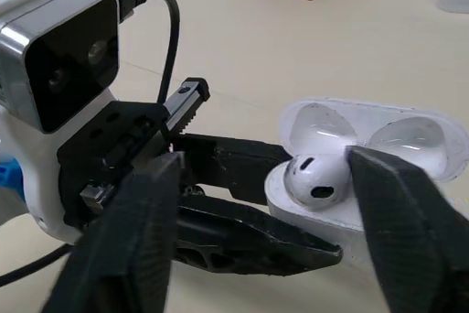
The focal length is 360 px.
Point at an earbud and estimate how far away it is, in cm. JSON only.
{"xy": [317, 179], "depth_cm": 10.1}
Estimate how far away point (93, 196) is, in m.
0.131
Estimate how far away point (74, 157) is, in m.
0.138
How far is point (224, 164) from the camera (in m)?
0.159
